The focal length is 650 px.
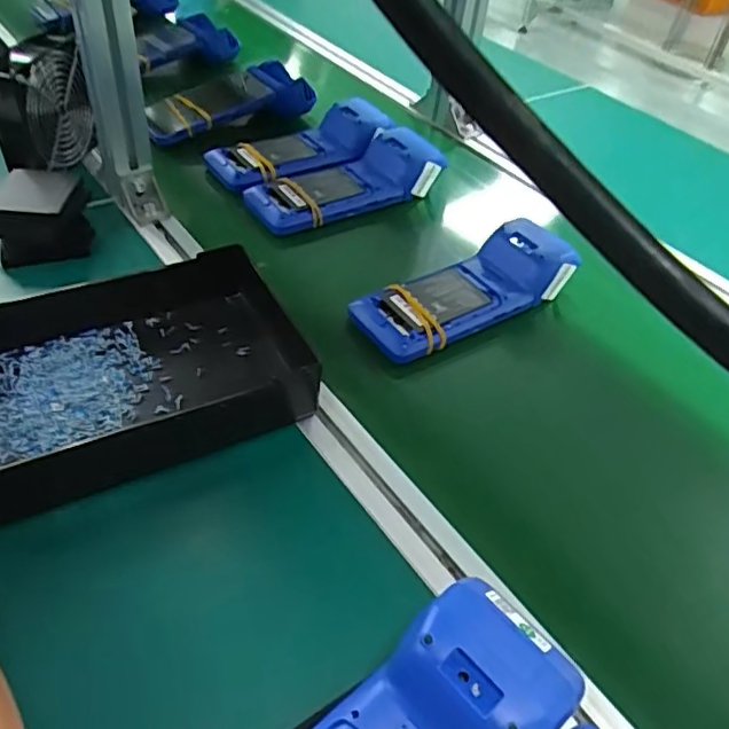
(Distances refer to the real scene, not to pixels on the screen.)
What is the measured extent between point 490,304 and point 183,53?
57.7cm

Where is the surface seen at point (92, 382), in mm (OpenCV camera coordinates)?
(-201, 13, 482)

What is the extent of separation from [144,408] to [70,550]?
0.108 m

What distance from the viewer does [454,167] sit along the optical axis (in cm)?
95.5

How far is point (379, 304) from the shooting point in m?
0.582

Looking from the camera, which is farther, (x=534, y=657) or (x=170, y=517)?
(x=170, y=517)

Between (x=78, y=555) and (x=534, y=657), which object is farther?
(x=78, y=555)

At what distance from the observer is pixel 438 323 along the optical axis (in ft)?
1.879

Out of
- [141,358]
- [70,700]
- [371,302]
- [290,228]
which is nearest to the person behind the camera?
[70,700]

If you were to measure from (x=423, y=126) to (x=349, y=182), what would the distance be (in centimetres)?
27.0

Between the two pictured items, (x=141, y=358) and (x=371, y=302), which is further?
(x=371, y=302)

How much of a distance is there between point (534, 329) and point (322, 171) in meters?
0.294

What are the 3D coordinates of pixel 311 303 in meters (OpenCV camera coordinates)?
(-0.066, -0.076, 0.807)

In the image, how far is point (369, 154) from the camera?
30.22 inches

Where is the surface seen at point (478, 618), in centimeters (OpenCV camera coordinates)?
(5.8, 12.9, 33.3)

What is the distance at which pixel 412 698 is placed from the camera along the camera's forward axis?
1.066 ft

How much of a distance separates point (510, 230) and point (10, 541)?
0.494 m

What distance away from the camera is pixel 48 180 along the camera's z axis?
58.8 cm

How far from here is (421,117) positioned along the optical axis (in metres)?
0.926

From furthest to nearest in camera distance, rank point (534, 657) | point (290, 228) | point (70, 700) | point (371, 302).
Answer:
point (290, 228)
point (371, 302)
point (70, 700)
point (534, 657)

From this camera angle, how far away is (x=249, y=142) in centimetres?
74.9

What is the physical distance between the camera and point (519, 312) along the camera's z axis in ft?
2.023

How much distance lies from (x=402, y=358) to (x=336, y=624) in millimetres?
218
